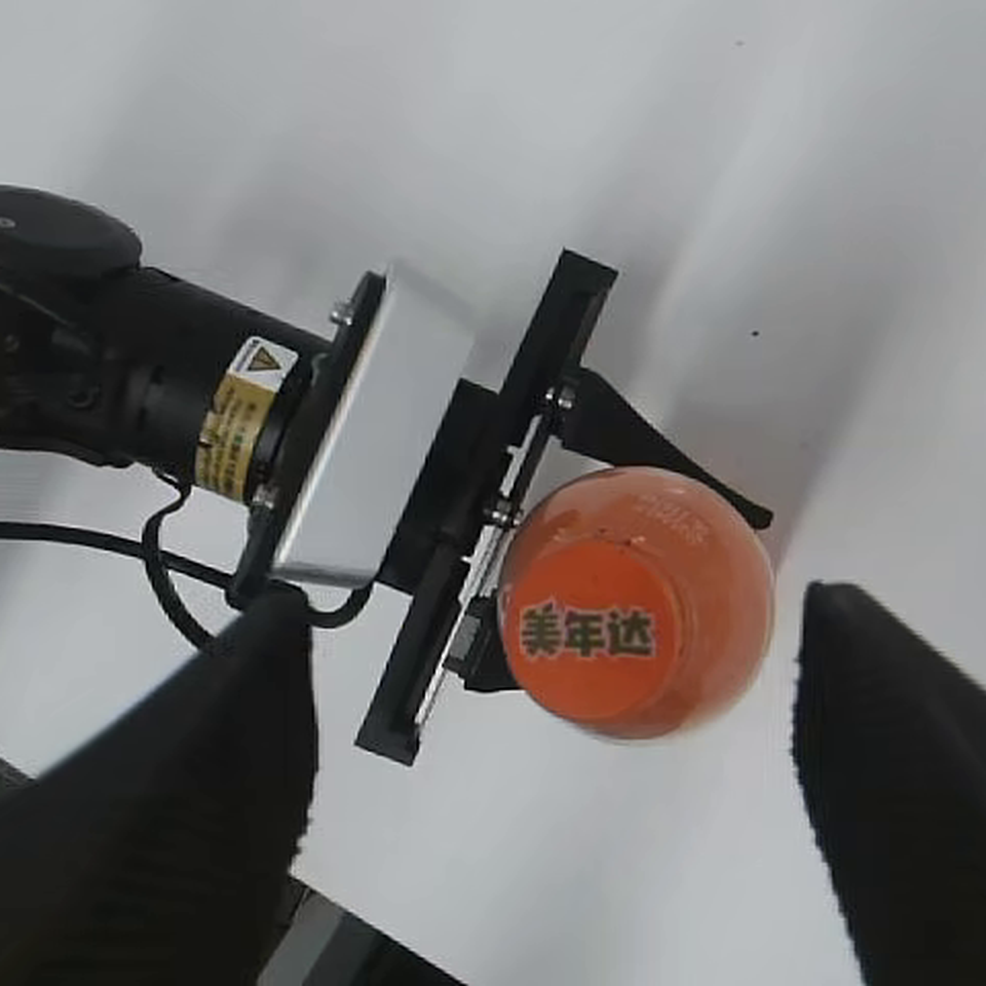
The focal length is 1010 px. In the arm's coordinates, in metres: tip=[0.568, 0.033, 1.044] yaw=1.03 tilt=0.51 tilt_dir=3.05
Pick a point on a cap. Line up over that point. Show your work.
Cap: at (600, 627)
Where the gripper would land: (616, 620)
Gap right in the image: about -0.003 m
Gap up in the image: about -0.002 m
Image right, in the arm's axes = (cos(yaw), sin(yaw)) = (cos(1.03), sin(1.03)) = (0.515, 0.857)
Image up, in the arm's axes = (-sin(yaw), cos(yaw)) = (-0.857, 0.515)
Move = gap right * image right + gap up * image up = -0.003 * (0.515, 0.857) + (-0.002) * (-0.857, 0.515) = (0.000, -0.004) m
Goal = tip + move = (0.568, 0.033) + (0.000, -0.004) = (0.568, 0.029) m
Length of the move = sqrt(0.000^2 + (-0.004)^2) = 0.004 m
Lined up to begin with (within 0.02 m)? 0.004 < 0.02, so yes
